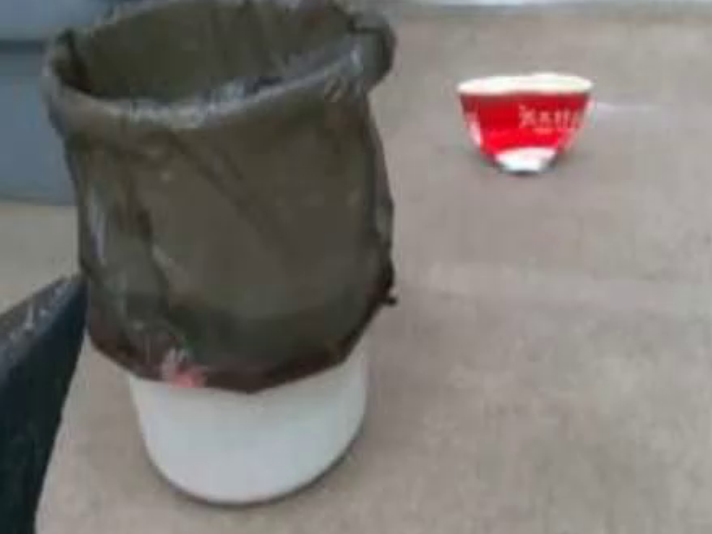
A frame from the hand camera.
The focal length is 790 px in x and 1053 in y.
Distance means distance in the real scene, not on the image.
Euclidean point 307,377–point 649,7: 115.7 cm
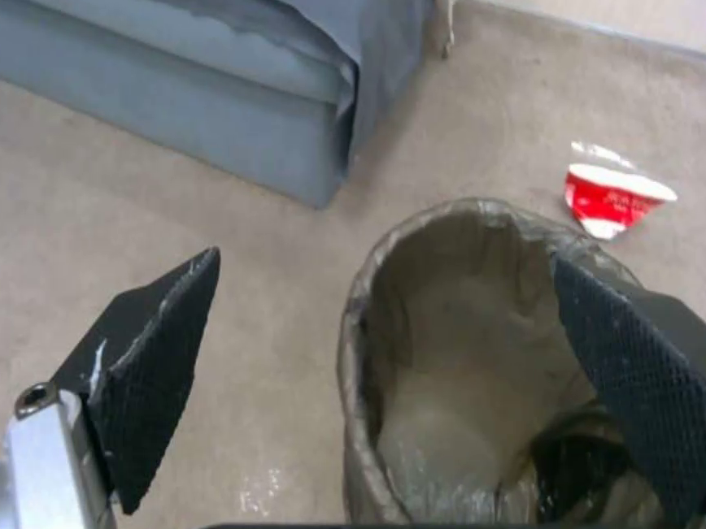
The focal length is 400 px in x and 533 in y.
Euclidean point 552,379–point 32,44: 94.7 cm
